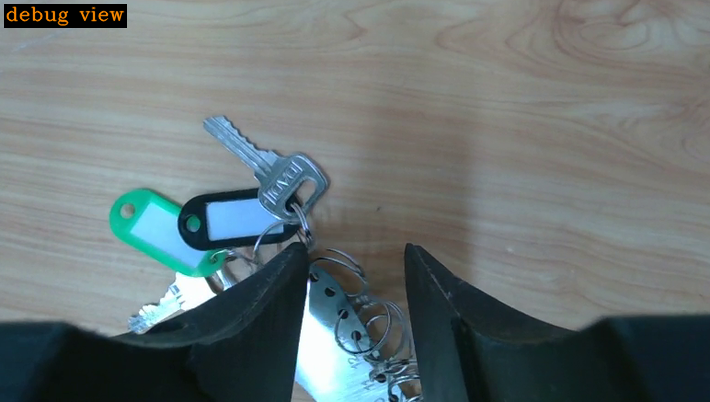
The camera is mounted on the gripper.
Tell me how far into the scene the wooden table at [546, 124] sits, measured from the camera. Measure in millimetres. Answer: 139
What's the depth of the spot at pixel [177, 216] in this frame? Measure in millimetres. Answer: 155
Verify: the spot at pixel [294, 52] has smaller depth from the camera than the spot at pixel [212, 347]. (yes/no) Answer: No.
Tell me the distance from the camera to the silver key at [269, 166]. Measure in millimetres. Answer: 151
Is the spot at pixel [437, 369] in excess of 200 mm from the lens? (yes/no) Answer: No.
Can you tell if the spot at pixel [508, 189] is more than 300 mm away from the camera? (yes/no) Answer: No.
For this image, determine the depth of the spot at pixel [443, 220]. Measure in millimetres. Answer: 147
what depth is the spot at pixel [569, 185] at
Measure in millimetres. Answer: 141
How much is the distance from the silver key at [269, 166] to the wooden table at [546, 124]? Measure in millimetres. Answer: 102
